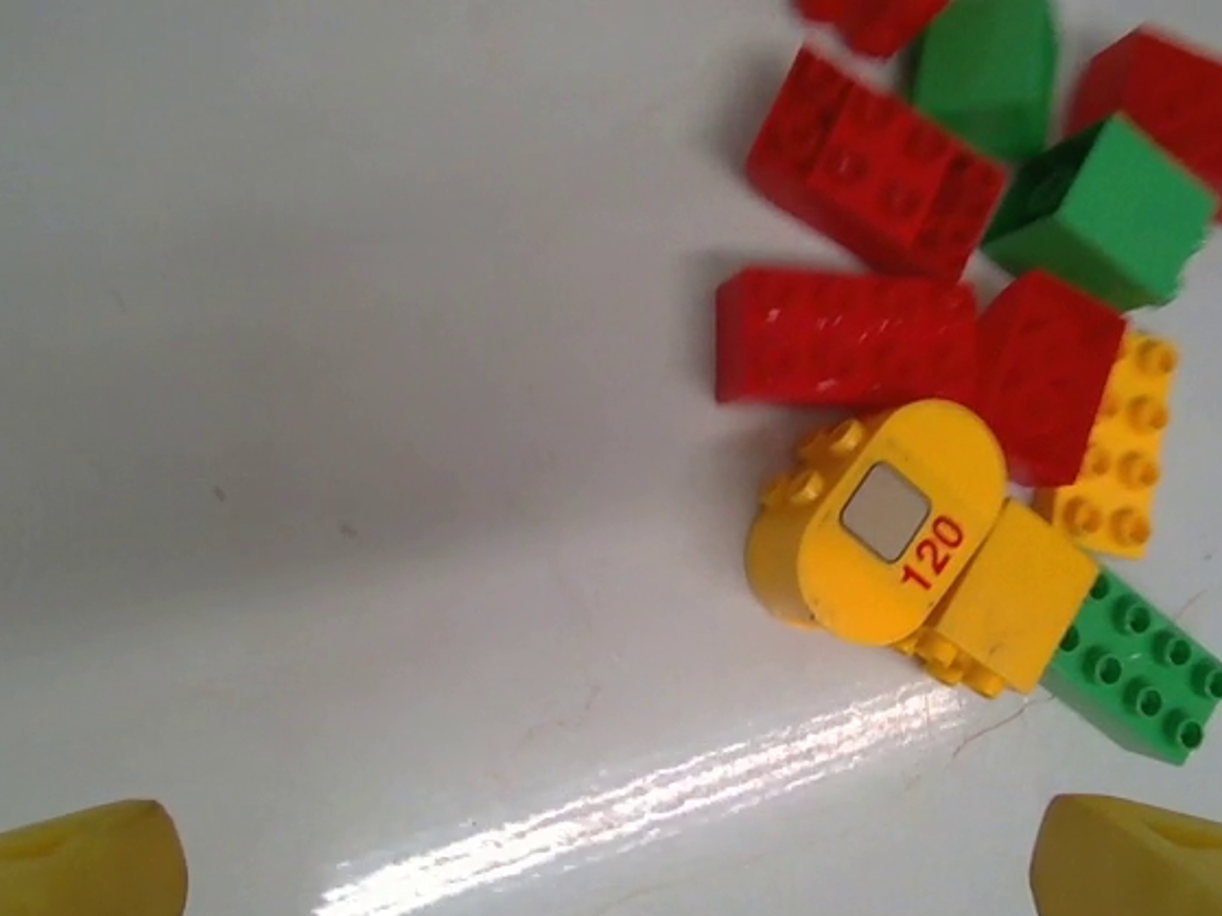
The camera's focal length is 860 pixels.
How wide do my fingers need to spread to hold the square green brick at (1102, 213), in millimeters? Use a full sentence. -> The width across the square green brick at (1102, 213) works out to 48 millimeters.
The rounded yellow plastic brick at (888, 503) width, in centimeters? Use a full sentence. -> The width of the rounded yellow plastic brick at (888, 503) is 6.5 centimeters.
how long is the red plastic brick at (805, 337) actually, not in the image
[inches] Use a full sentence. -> The object referred to as the red plastic brick at (805, 337) is roughly 2.6 inches long.
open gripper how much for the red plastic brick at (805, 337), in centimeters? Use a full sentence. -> The real width of the red plastic brick at (805, 337) is roughly 3.2 centimeters.
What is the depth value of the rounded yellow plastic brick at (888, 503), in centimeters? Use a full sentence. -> The distance from the camera to the rounded yellow plastic brick at (888, 503) is 19.9 centimeters.
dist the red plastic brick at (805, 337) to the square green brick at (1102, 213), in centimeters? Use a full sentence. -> The red plastic brick at (805, 337) and the square green brick at (1102, 213) sit about 8.2 centimeters from each other.
